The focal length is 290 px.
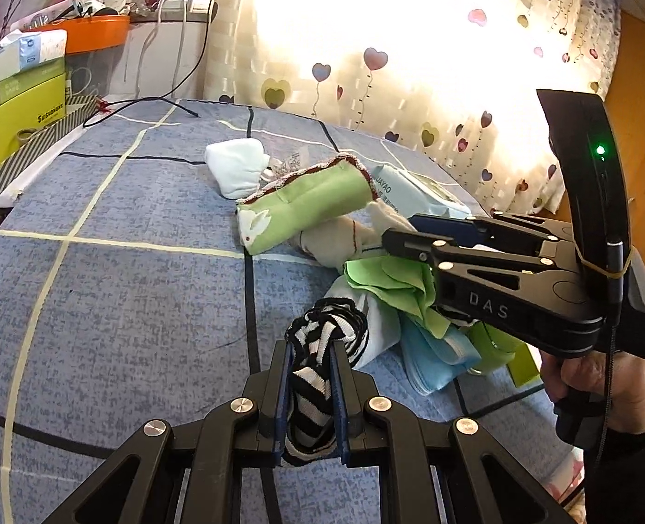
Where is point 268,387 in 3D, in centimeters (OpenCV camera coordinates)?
(-1.7, 4.0, 8.3)

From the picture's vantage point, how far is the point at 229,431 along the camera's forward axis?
0.203 ft

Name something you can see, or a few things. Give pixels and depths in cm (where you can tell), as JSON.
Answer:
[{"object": "black cable", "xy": [150, 98]}, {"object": "black-and-white striped sock", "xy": [309, 383], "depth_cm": 9.9}, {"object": "light blue cloth", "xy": [434, 360], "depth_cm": 18.4}, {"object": "blue checked bedspread", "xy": [123, 291], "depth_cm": 16.4}]

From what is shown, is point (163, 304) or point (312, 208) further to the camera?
point (312, 208)

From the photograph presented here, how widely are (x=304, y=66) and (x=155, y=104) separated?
1.076 feet

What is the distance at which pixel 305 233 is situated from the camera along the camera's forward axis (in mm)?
239

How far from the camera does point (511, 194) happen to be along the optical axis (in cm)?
92.9

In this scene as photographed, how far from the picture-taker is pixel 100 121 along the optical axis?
321 millimetres

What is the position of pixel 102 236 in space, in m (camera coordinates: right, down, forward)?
(-0.184, -0.025, 0.187)

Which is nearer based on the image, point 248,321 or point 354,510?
point 354,510

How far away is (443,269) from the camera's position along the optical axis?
11.8 cm

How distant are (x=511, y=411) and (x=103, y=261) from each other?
38.1 cm

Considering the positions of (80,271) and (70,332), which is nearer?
(70,332)

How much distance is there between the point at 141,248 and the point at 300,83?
1.772 ft

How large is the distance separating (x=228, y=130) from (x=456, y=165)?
0.803m

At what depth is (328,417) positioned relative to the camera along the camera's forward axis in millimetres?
98

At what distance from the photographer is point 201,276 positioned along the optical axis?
19.9cm

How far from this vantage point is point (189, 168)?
0.971 feet
